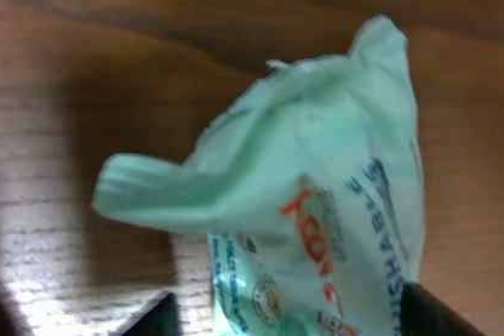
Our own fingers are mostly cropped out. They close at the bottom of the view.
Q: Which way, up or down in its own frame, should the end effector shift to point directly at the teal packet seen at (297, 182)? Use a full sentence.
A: In the gripper frame, pointing straight at the teal packet seen at (297, 182) requires the gripper to move up.
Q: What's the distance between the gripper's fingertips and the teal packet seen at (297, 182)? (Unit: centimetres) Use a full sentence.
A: From the end effector fingertips to the teal packet seen at (297, 182) it is 3.6 centimetres.
